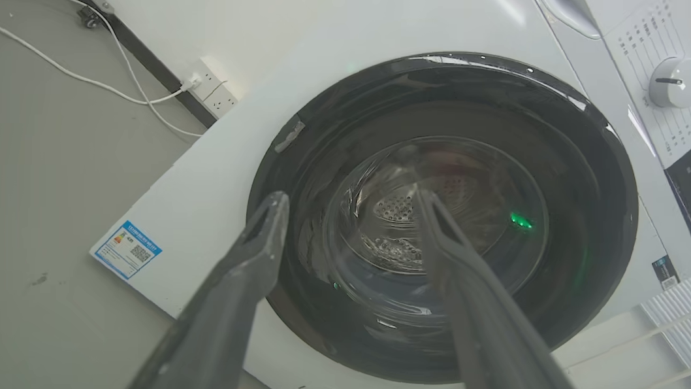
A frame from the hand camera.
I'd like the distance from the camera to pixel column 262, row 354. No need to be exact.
24 in.
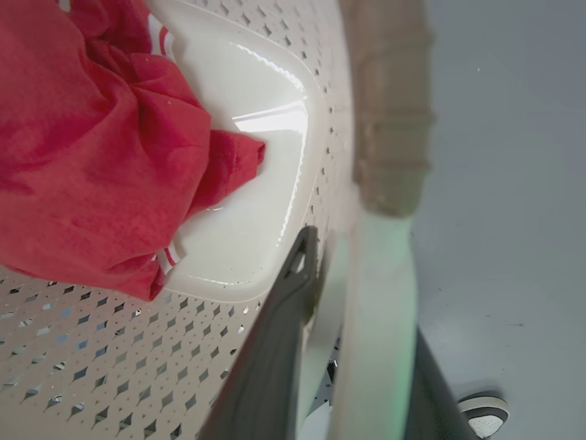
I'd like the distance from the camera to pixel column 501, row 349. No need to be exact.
19 in.
